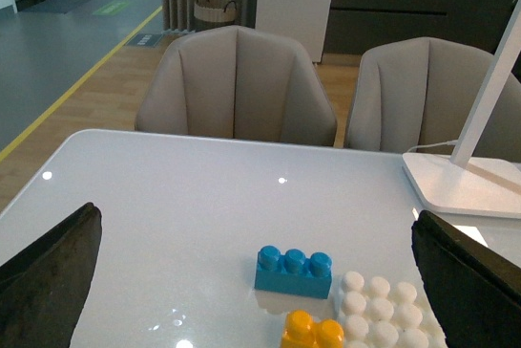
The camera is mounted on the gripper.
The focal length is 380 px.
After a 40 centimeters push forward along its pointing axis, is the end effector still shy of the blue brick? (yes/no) No
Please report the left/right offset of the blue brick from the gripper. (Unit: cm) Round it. 8 right
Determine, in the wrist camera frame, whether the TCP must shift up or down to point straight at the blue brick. down
